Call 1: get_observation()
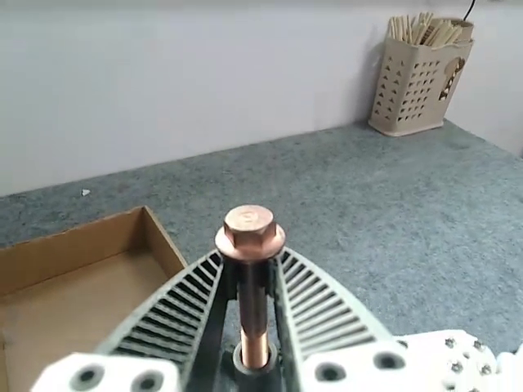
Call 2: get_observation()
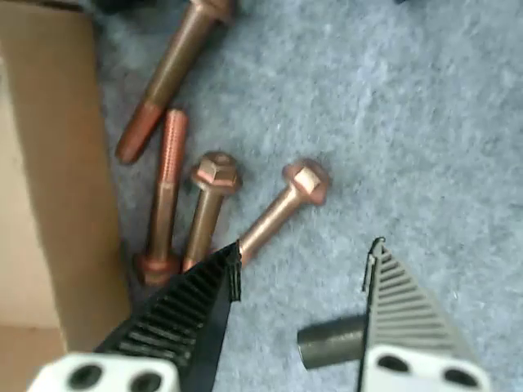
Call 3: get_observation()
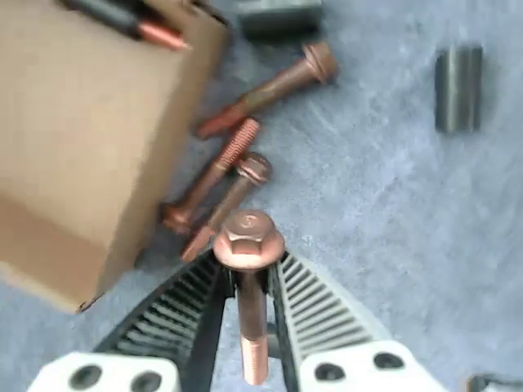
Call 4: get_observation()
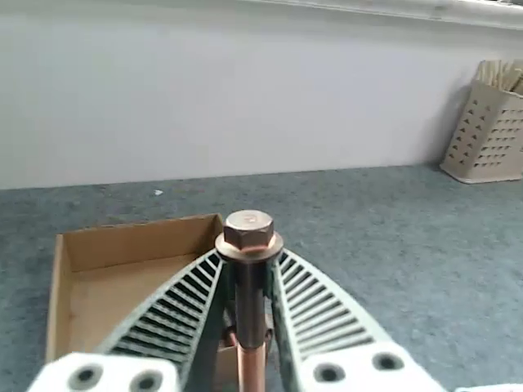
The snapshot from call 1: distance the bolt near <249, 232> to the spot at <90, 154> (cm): 42.6
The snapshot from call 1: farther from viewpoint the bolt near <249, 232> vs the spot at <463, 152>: spot at <463, 152>
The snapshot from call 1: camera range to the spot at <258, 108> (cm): 56.8
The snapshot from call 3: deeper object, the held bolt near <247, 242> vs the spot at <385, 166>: spot at <385, 166>
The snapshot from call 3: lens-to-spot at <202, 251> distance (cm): 21.2
